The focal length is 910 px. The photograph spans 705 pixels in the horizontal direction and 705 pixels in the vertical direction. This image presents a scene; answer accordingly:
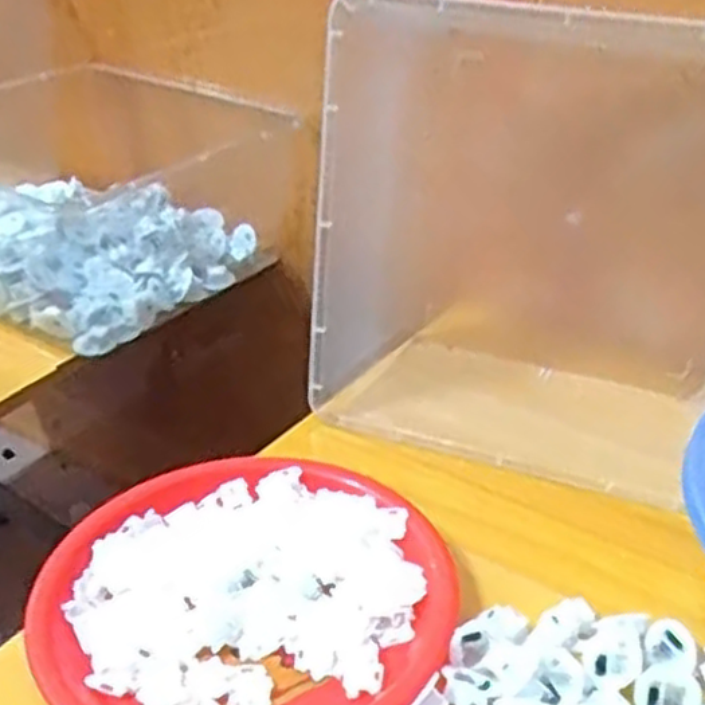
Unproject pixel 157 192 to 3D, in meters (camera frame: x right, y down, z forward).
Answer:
(-0.193, -0.158, 0.931)

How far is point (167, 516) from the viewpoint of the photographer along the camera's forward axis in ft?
1.900

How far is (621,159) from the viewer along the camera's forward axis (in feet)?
2.291

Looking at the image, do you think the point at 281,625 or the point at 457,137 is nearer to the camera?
the point at 281,625

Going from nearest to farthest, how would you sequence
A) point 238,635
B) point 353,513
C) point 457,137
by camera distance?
point 238,635, point 353,513, point 457,137

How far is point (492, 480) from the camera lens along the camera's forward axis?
62.3 centimetres

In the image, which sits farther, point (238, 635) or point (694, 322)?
point (694, 322)

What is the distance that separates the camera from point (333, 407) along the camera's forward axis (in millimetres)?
695

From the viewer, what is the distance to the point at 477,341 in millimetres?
781

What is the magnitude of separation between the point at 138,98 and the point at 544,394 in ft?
1.932

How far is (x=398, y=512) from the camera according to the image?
563mm

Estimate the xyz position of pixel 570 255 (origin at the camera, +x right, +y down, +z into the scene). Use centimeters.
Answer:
(17.6, -7.8, 73.7)

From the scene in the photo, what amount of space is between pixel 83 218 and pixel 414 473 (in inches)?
15.81

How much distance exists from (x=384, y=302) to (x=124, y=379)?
0.868 metres

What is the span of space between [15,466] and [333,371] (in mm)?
942

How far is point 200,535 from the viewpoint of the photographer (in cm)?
56.3

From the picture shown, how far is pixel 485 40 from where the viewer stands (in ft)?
2.248

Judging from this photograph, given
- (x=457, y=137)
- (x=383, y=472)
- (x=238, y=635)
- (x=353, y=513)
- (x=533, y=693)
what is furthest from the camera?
(x=457, y=137)

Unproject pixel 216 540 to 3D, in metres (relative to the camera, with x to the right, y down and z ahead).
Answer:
(-0.083, 0.115, 0.558)

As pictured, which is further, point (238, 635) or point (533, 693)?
point (238, 635)

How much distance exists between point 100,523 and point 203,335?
1.025m

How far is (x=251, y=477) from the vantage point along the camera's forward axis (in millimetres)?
599

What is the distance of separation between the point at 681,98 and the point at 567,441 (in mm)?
260
